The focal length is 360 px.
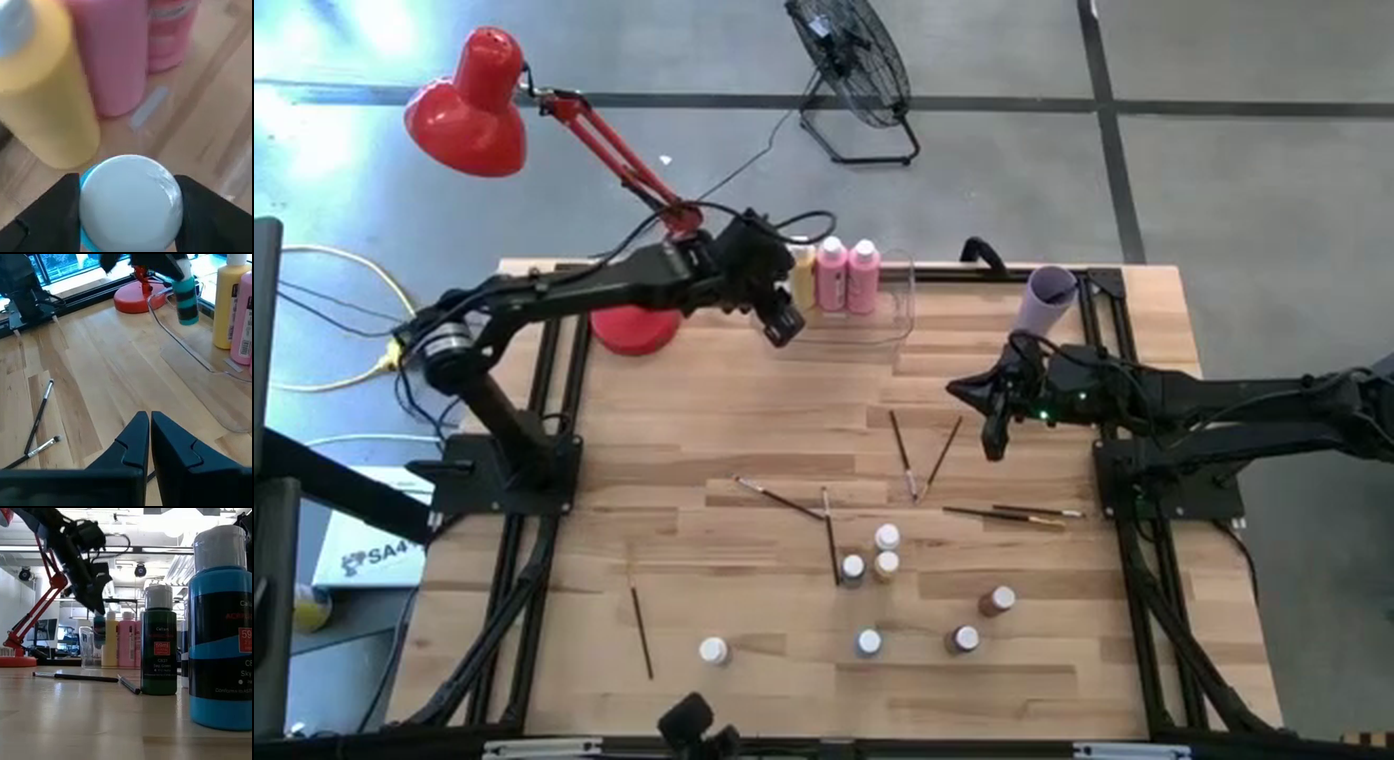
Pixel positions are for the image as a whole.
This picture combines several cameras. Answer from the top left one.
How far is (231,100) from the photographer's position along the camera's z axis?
0.269m

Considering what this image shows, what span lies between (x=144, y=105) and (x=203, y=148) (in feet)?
0.171

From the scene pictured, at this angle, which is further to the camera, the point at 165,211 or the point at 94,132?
the point at 94,132

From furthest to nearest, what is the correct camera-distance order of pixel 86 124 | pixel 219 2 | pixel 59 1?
pixel 219 2 → pixel 86 124 → pixel 59 1

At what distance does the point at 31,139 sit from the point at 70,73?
51mm

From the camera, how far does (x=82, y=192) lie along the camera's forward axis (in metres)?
0.088

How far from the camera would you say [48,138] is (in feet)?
0.588

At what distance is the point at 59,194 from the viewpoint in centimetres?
8.8

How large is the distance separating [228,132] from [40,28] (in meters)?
0.173

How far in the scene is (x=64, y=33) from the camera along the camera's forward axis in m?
0.132

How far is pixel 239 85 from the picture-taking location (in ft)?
0.896

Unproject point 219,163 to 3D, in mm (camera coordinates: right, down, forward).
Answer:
(63, 26, 254)

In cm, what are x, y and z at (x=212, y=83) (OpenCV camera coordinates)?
(6.3, -3.2, 27.4)

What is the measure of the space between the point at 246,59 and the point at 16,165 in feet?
0.618

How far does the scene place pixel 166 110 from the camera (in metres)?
0.268

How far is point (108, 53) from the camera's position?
172mm

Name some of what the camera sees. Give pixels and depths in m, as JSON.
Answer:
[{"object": "small teal bottle", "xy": [128, 209], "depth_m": 0.087}]

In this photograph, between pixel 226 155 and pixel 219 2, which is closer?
pixel 226 155
